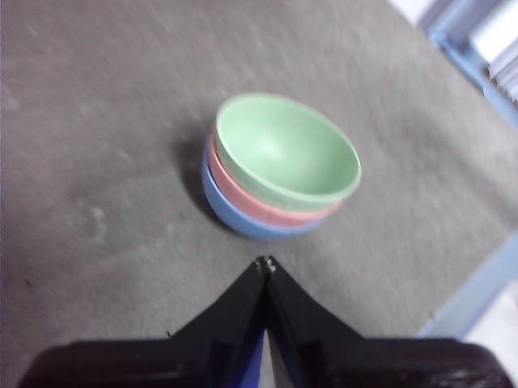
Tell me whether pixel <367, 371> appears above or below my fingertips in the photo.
below
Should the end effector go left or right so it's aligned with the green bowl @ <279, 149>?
right
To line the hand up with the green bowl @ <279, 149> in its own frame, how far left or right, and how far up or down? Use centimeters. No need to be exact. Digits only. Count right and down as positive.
[2, 3]
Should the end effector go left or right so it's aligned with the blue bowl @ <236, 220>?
left
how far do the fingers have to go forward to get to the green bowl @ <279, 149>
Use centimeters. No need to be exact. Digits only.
34
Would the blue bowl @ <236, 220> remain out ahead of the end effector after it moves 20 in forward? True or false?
false
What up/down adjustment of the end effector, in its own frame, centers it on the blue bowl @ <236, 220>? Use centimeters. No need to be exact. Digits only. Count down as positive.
7
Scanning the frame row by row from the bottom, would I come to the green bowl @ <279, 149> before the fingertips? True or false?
false
